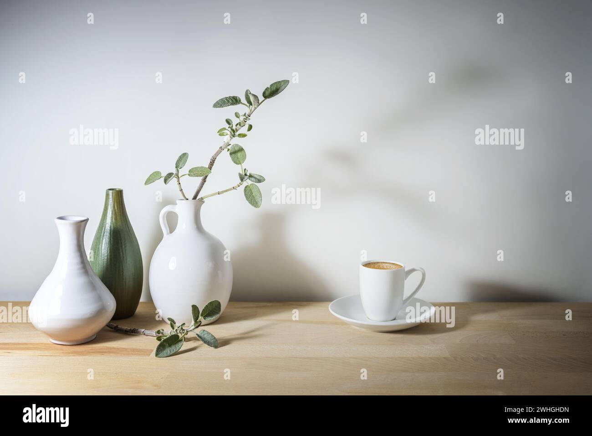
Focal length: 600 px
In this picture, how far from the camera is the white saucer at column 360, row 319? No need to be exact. 0.72 m
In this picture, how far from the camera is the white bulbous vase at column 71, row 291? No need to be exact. 0.64 m
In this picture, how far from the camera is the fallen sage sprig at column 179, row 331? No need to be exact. 0.66 m
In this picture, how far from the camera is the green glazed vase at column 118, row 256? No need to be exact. 0.72 m
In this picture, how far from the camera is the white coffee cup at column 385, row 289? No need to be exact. 0.69 m
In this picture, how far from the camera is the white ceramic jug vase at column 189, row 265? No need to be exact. 0.70 m
